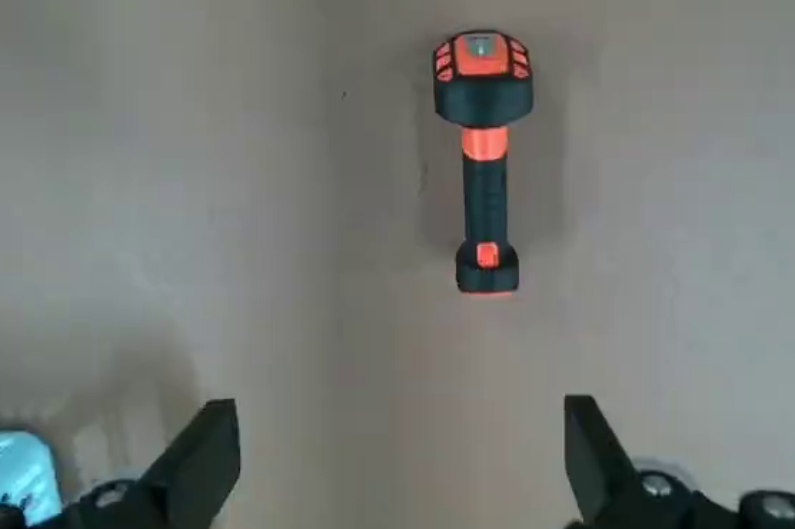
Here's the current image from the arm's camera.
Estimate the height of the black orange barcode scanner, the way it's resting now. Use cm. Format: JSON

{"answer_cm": 8.7}

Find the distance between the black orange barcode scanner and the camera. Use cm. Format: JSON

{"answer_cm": 36.4}

